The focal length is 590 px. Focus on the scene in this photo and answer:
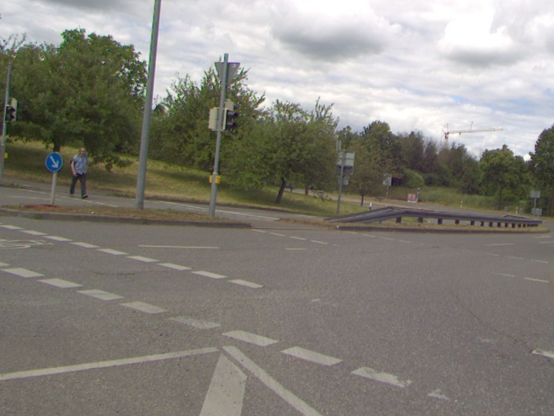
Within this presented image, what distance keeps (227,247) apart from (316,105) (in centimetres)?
4074

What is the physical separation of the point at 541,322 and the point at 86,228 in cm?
942

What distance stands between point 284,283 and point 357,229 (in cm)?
1212

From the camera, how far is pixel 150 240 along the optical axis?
12228mm

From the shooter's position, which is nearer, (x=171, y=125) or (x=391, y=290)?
(x=391, y=290)

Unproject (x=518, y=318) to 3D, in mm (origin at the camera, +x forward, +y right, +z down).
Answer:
(7488, 3184, 1421)

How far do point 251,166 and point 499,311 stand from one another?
2721 cm

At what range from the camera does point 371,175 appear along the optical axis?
208 ft

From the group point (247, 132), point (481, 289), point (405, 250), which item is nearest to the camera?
point (481, 289)

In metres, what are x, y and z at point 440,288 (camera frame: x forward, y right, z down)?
(9.39, 2.64, 1.27)

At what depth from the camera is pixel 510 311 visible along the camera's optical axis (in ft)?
25.8

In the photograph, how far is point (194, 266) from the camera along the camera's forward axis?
9546mm

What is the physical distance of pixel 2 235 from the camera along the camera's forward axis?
1092cm

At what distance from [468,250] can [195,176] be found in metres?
30.9

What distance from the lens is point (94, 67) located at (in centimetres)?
3195

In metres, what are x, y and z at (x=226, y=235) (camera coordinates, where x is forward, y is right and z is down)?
(14.42, -1.13, 0.62)

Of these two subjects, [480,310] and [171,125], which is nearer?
[480,310]

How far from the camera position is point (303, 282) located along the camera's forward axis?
895 cm

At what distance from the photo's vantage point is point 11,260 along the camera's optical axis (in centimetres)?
870

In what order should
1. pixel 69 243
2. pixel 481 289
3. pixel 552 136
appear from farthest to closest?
1. pixel 552 136
2. pixel 69 243
3. pixel 481 289

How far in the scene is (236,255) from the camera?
11.3 meters

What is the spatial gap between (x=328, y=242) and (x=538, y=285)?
600 cm

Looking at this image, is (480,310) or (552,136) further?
(552,136)
